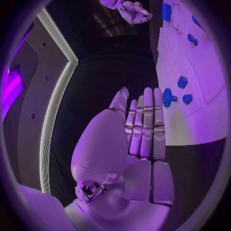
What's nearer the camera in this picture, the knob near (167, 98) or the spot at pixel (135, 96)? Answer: The knob near (167, 98) sits closer.
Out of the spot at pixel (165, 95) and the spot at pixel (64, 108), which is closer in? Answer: The spot at pixel (165, 95), by the look of it.
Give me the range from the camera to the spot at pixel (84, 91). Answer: Estimated at 94.9 cm.
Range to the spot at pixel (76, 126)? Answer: It's roughly 80.5 cm from the lens.
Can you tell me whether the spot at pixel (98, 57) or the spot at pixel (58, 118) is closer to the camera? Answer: The closer one is the spot at pixel (58, 118).
